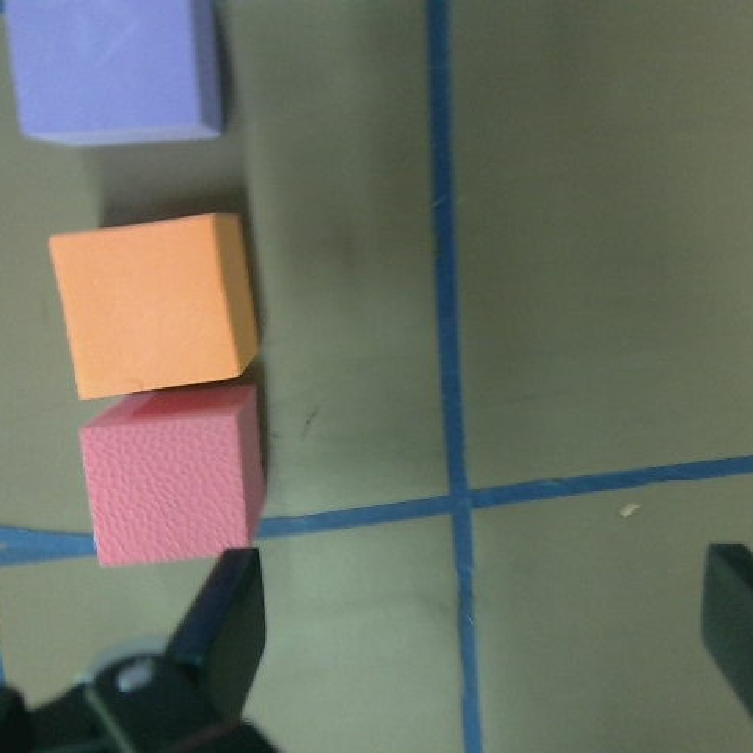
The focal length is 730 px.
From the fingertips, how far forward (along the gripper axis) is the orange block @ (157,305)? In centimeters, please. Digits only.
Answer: 11.8
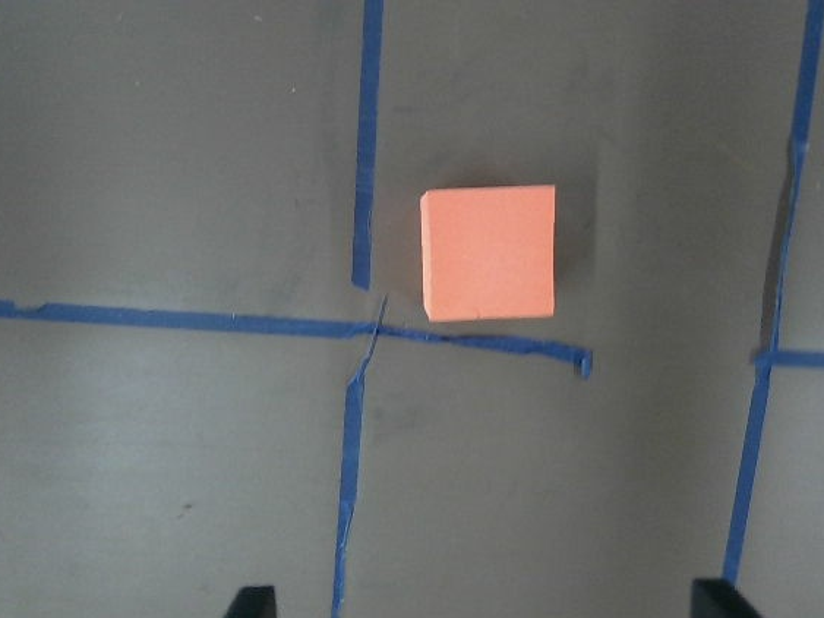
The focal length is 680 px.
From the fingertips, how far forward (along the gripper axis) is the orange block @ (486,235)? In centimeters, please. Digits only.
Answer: 16.9
